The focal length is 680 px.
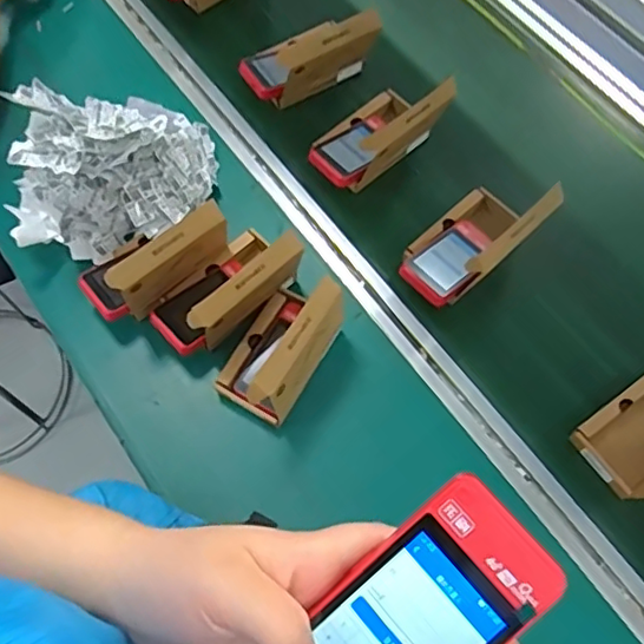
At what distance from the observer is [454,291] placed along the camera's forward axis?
29.51 inches

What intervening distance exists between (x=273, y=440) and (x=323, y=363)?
0.102 meters

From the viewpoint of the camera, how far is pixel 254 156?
2.877ft

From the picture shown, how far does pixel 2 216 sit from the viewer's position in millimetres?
762

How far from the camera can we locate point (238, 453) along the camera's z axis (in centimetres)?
71.0

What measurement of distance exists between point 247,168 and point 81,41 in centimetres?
33.2

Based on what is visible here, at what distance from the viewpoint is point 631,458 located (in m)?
0.737

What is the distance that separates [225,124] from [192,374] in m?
0.346

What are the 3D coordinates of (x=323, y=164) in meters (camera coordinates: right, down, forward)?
(0.002, -0.188, 0.806)

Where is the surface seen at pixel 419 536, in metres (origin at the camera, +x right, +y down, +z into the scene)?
(0.041, 0.091, 0.287)

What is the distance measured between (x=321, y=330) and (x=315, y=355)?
0.031 metres

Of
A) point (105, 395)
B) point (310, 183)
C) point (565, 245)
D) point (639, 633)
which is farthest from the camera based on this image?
point (565, 245)

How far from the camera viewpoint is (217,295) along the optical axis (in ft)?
2.125

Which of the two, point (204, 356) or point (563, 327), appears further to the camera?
point (563, 327)

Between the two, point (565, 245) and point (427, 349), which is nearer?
point (427, 349)

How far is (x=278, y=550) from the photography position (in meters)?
0.295

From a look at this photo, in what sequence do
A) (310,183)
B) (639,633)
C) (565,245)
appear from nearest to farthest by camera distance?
(639,633) < (310,183) < (565,245)

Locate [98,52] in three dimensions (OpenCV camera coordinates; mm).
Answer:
(-315, -380, 954)

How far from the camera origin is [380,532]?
0.991 ft

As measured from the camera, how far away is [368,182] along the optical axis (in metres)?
0.858

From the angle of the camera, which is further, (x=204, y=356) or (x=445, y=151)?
(x=445, y=151)

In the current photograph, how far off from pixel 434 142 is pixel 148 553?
2.372 ft

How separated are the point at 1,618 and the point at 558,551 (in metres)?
0.569
